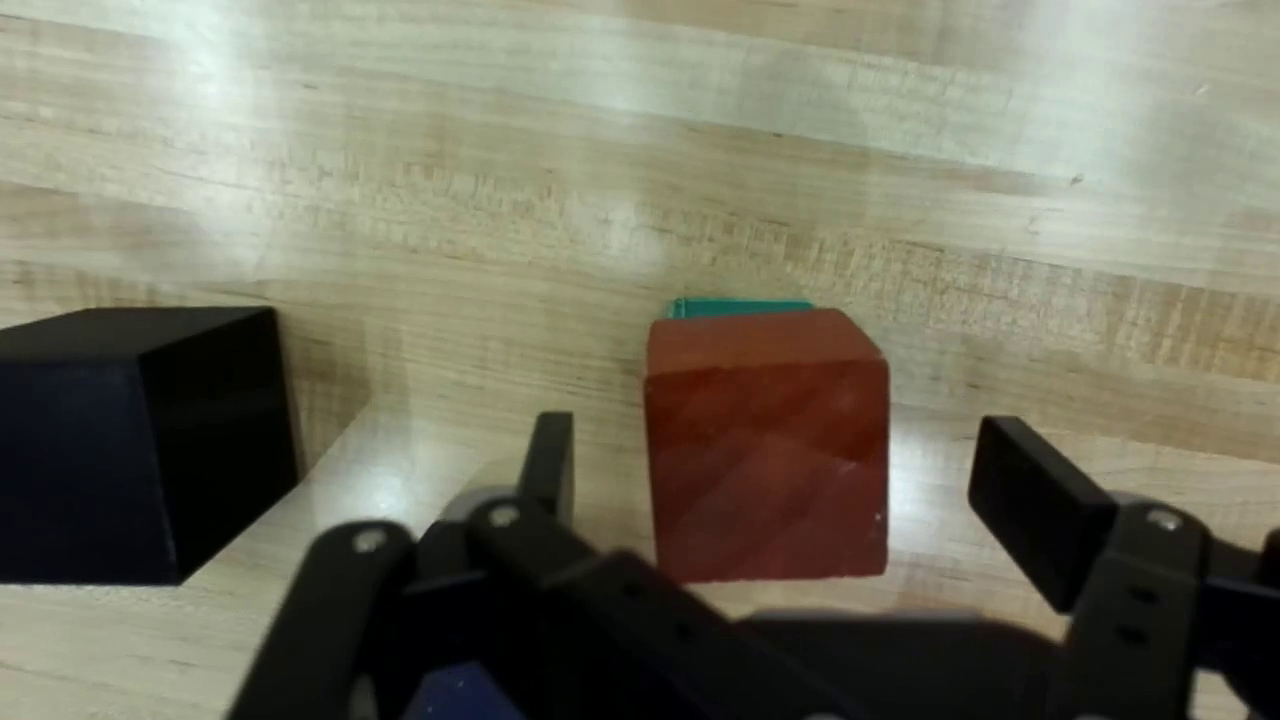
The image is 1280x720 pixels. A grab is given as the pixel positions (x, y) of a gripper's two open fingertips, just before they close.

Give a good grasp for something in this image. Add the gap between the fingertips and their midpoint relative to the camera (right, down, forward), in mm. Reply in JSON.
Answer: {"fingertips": [[607, 425], [906, 419]], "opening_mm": 70, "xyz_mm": [27, 14, 173]}

